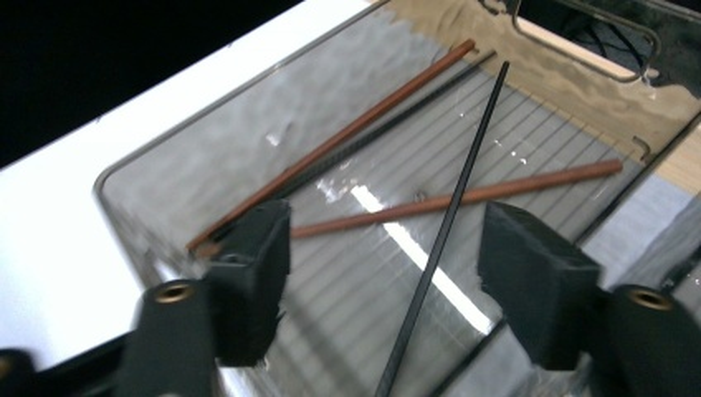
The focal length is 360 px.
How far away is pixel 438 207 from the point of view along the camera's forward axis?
0.683ft

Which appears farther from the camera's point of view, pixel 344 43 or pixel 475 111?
pixel 475 111

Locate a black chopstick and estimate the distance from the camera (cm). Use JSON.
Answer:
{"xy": [455, 199], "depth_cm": 20.0}

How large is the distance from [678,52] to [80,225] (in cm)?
36.0

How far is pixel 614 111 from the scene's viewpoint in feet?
0.710

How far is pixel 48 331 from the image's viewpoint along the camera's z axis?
20.3 cm

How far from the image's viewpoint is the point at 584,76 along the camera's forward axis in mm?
222

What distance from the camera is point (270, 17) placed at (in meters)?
0.349

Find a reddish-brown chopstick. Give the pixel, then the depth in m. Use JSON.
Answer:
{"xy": [496, 189], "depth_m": 0.209}

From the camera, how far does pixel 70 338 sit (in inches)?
7.88

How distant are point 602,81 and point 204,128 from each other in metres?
0.230

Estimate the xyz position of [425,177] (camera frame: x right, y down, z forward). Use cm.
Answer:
(4.7, -1.4, 22.2)

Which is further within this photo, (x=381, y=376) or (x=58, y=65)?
(x=58, y=65)

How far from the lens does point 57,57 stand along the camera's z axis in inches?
11.70

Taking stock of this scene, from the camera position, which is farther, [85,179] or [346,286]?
[85,179]

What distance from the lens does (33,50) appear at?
11.38 inches

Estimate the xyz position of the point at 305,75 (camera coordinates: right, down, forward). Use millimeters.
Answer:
(-25, -69, 199)

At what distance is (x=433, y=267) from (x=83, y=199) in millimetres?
242

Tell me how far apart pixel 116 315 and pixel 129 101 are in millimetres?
182
